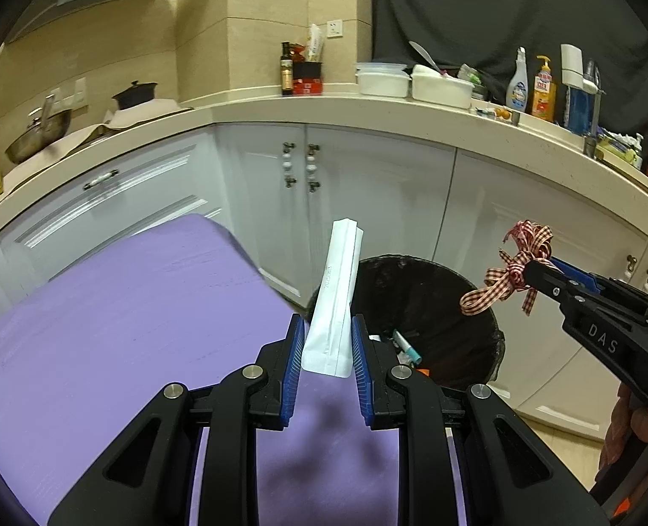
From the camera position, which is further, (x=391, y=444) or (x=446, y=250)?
(x=446, y=250)

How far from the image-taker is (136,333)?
0.217m

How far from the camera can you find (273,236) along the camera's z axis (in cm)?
85.5

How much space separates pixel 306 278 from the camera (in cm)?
85.8

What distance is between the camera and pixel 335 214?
2.099ft

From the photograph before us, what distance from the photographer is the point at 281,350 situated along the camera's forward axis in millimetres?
92

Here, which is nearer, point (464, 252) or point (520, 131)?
point (520, 131)

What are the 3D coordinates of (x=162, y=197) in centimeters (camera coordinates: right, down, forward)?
(-51.5, -20.4, 70.1)

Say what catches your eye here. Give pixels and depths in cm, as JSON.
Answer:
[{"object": "white packet", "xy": [333, 298], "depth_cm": 12.8}]

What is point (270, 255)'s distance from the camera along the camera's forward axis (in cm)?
93.1

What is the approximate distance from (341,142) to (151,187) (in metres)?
0.584

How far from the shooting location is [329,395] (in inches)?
7.17

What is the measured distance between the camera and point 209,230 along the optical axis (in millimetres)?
380

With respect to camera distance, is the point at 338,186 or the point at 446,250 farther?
the point at 338,186

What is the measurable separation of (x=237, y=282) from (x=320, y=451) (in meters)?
0.198

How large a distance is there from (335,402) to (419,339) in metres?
0.332

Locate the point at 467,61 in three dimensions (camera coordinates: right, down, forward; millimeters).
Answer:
(519, -731, 630)

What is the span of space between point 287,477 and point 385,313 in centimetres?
38.0
